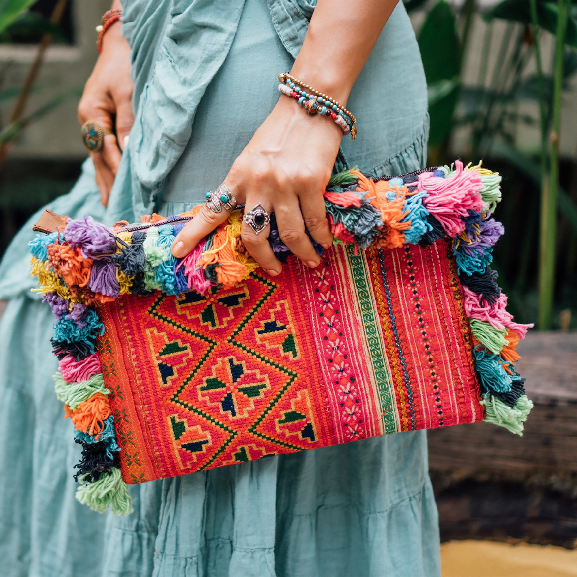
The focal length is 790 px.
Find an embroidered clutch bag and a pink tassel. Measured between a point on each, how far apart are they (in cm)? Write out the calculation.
Embroidered clutch bag: pixel (279, 330), depth ≈ 56.4 cm
Pink tassel: pixel (452, 197), depth ≈ 52.7 cm
Offset in the image plane ≈ 14.7 cm
Depth offset = 56.4 − 52.7 = 3.7 cm
Total distance = √(offset in the image plane² + depth offset²) = √(14.7² + 3.7²) = 15.2 cm
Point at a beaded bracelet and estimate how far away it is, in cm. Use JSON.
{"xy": [318, 102], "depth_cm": 51.5}
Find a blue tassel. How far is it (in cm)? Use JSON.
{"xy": [167, 264], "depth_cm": 53.0}
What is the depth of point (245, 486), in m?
0.599
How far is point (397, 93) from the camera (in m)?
0.585
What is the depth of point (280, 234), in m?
0.525
